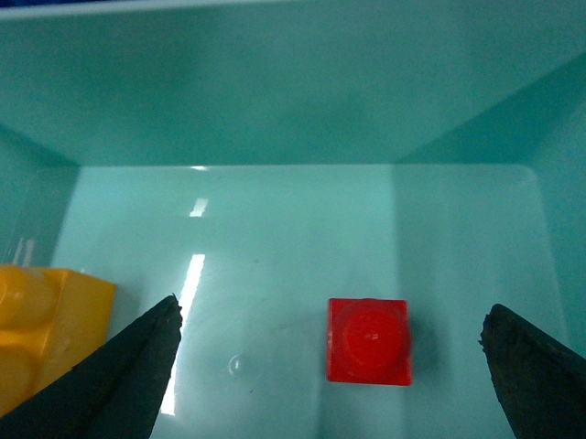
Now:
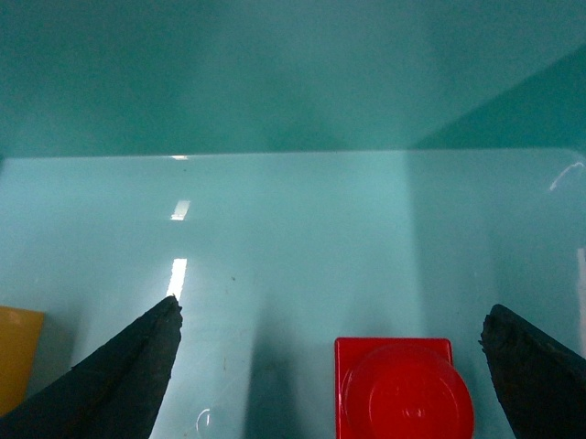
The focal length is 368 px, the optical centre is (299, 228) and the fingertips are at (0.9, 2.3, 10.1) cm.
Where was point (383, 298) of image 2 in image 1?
[371, 276]
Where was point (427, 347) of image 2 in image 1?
[390, 304]
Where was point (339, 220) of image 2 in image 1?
[336, 219]
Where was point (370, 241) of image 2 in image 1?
[361, 235]
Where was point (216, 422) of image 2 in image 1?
[243, 365]
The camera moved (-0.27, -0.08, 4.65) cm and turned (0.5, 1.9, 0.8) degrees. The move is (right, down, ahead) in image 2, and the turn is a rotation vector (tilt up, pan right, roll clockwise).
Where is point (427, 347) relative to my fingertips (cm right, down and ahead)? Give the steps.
In image 1: (390, 304)
Lens distortion: small
Without the rotation = (390, 304) rotated by (-0.5, -1.9, -0.8) degrees = (378, 306)
Parallax in x = 378 − 427 = -49 px
Pixels from centre = 378 − 299 = 79 px
Depth = (focal length × move right − pixels from centre × move ahead) ÷ parallax = (368 × (-0.27) − 79 × 4.65) ÷ (-49) = (-99.36 − 367.35) ÷ (-49) = -466.71 ÷ (-49) = 9.5 cm
Right of the camera = (x − centre x) × depth ÷ focal length = (427 − 299) × 9.5 ÷ 368 = 3.3 cm
Down from the camera = (y − centre y) × depth ÷ focal length = (347 − 228) × 9.5 ÷ 368 = 3.1 cm
From the fingertips = (right, down, depth) − fingertips = (3.3, 3.1, 9.5) − (0.9, 2.3, 10.1) = (2.4, 0.8, -0.6) cm
If I closed now, would that point be between the fingertips? maybe
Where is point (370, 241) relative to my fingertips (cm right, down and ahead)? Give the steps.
In image 1: (361, 235)
Lens distortion: small
Without the rotation = (361, 235) rotated by (-0.5, -1.9, -0.8) degrees = (349, 237)
Parallax in x = 349 − 370 = -21 px
Pixels from centre = 349 − 299 = 50 px
Depth = (focal length × move right − pixels from centre × move ahead) ÷ parallax = (368 × (-0.27) − 50 × 4.65) ÷ (-21) = (-99.36 − 232.5) ÷ (-21) = -331.86 ÷ (-21) = 15.8 cm
Right of the camera = (x − centre x) × depth ÷ focal length = (370 − 299) × 15.8 ÷ 368 = 3.0 cm
Down from the camera = (y − centre y) × depth ÷ focal length = (241 − 228) × 15.8 ÷ 368 = 0.6 cm
From the fingertips = (right, down, depth) − fingertips = (3.0, 0.6, 15.8) − (0.9, 2.3, 10.1) = (2.1, -1.7, 5.7) cm
If I closed now, would that point be between the fingertips? no
